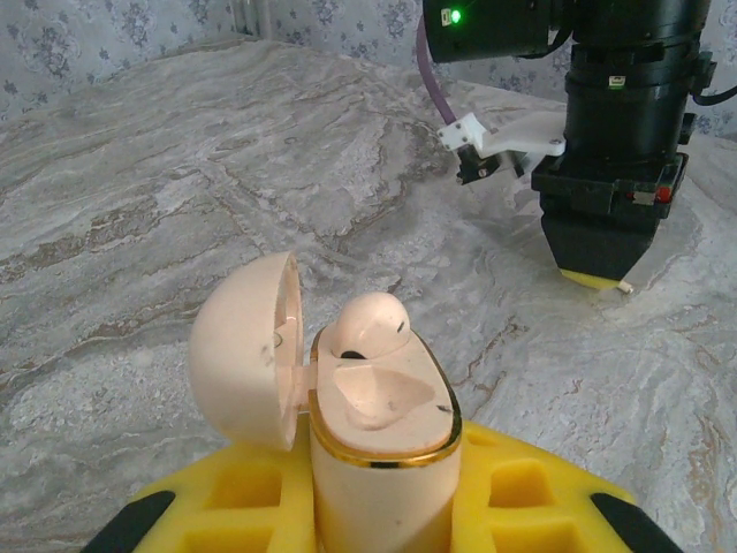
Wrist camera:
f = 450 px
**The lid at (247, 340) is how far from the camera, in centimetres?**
roughly 6.0 cm

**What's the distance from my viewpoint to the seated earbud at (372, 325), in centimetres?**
roughly 7.4 cm

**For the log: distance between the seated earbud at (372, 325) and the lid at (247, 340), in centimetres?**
roughly 2.2 cm

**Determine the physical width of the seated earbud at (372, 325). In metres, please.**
roughly 0.013 m

